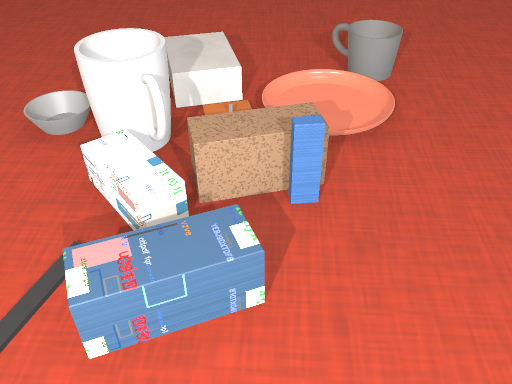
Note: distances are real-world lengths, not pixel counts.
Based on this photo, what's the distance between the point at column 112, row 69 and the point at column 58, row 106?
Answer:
184 mm.
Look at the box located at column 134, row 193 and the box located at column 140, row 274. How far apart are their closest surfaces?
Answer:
51 mm.
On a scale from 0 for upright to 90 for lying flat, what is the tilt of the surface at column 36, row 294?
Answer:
90°.
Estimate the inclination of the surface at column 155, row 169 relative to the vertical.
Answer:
90°.
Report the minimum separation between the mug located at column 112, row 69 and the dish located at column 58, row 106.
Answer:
23 mm.
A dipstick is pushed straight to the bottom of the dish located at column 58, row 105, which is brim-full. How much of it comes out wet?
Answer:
24 mm.
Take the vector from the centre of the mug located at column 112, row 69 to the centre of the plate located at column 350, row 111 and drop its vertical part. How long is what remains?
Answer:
245 mm.
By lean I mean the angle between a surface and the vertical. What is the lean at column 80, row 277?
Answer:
90°.
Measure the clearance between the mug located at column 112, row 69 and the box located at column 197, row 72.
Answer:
36 mm.
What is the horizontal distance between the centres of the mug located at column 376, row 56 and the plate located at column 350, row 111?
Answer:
136 mm.
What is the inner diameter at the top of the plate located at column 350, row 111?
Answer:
168 mm.
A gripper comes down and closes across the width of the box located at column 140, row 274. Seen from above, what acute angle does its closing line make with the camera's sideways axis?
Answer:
69°.
